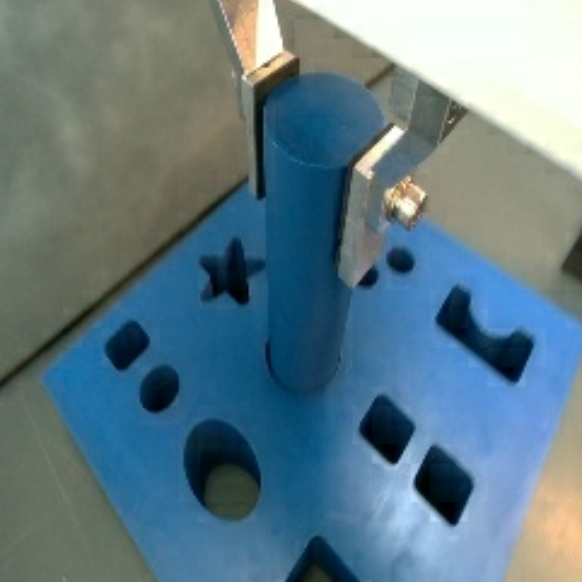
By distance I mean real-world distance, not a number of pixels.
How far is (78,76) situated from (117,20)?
1.84 inches

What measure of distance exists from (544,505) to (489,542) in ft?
0.274

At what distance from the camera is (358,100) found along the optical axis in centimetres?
13.3

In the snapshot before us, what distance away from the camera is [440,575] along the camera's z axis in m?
0.164

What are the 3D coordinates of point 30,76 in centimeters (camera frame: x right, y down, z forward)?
(-18.3, -11.3, 26.1)

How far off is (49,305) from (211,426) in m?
0.156

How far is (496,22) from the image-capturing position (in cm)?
6.8

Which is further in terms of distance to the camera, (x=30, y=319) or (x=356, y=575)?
(x=30, y=319)

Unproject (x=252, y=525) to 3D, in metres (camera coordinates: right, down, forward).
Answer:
(-0.018, 0.082, 0.176)

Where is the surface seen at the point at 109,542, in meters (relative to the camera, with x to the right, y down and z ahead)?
(-0.107, 0.111, 0.219)

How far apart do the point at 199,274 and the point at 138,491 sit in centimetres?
10.8

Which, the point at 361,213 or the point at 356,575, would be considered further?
the point at 356,575

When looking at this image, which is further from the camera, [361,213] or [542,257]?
[542,257]

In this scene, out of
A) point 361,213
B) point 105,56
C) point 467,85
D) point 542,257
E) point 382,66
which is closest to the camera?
point 467,85

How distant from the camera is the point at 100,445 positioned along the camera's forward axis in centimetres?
19.6

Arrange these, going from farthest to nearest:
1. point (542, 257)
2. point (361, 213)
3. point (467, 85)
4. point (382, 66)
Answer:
point (382, 66) > point (542, 257) > point (361, 213) > point (467, 85)

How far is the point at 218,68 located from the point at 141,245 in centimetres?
13.8

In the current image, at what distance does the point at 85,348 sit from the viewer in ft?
0.738

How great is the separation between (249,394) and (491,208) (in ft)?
0.878

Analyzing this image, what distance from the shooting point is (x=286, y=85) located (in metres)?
0.135

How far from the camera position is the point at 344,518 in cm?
17.7

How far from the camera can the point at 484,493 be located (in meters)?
0.180

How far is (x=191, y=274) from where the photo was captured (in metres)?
0.252
